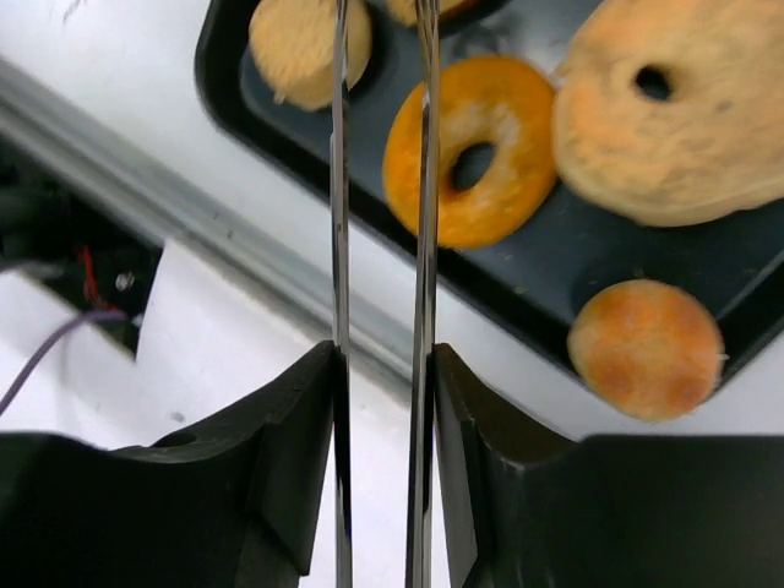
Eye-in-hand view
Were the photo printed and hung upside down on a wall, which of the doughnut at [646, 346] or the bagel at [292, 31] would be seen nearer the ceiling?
the doughnut
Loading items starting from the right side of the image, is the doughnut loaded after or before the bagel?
before
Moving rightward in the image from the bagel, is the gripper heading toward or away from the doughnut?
toward
